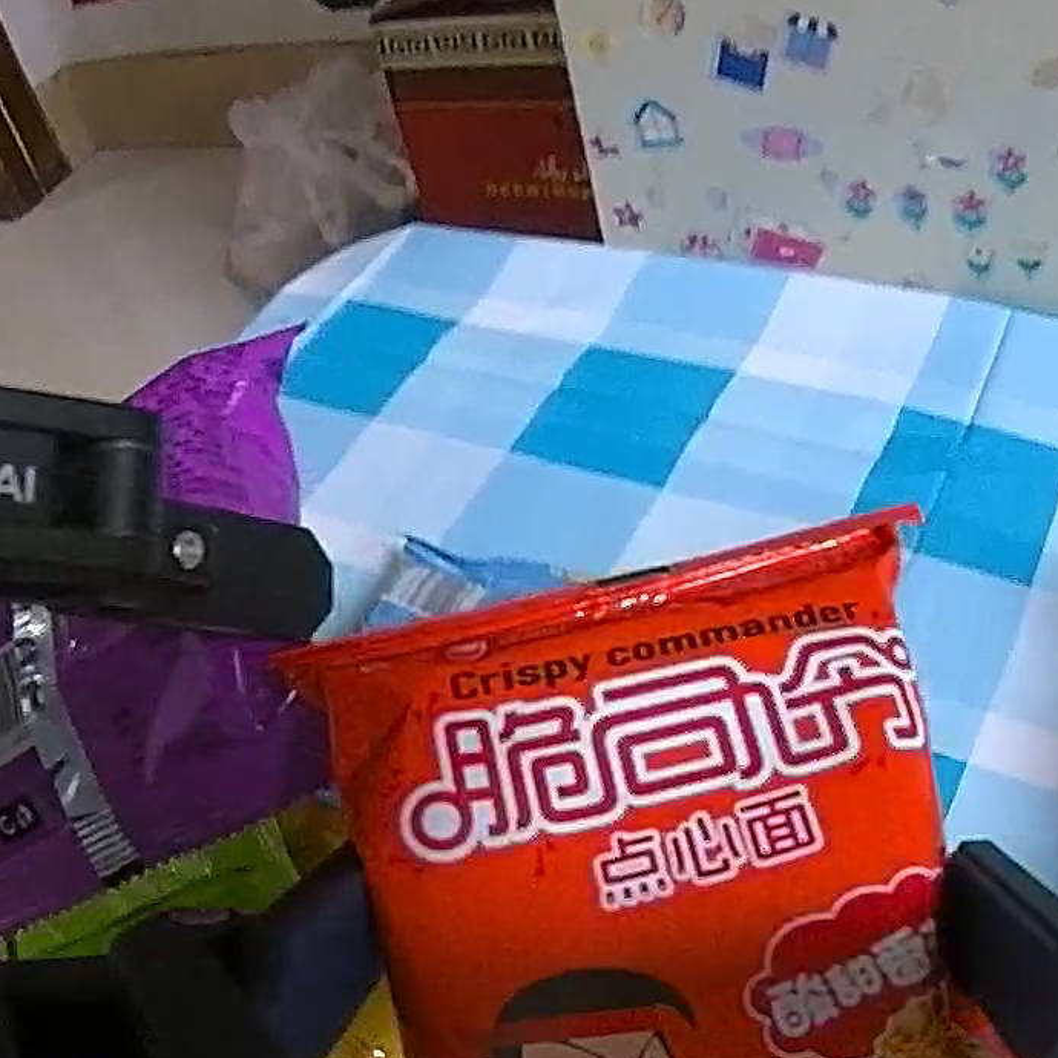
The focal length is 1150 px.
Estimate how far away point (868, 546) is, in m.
0.127
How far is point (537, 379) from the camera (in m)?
0.373
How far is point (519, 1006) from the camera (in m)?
0.115
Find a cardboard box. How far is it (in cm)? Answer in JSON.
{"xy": [468, 37], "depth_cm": 55.9}
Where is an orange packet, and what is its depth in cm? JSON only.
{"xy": [647, 813], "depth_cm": 11.9}
